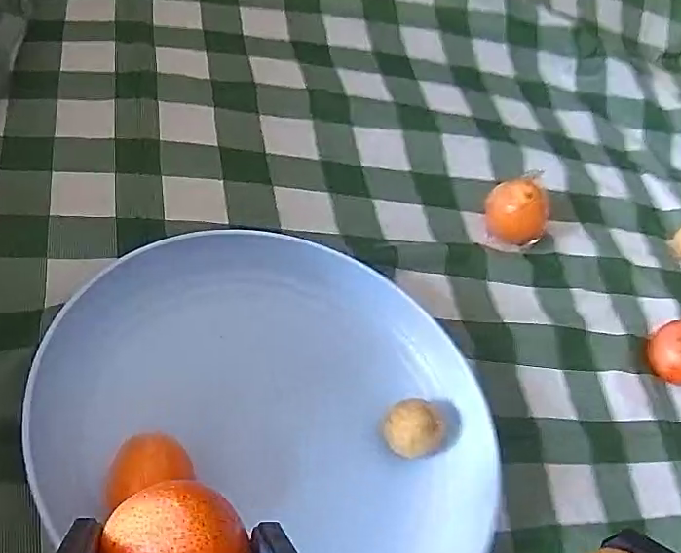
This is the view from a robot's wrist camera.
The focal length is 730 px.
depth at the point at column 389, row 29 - 0.515 m
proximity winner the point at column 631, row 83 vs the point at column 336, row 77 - The point at column 336, row 77
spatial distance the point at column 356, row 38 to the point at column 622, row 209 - 0.221 m
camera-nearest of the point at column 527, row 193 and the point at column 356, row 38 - The point at column 527, row 193
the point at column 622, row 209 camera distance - 0.488 m
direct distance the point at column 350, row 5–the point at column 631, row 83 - 0.237 m
